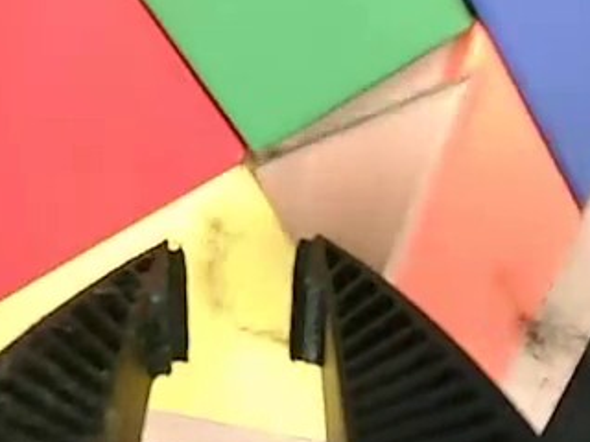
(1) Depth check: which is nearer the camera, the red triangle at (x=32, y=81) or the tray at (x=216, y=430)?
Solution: red triangle
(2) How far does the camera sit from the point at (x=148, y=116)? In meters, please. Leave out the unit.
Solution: 0.131
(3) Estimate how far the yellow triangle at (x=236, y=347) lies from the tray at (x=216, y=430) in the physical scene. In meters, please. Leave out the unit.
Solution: 0.020
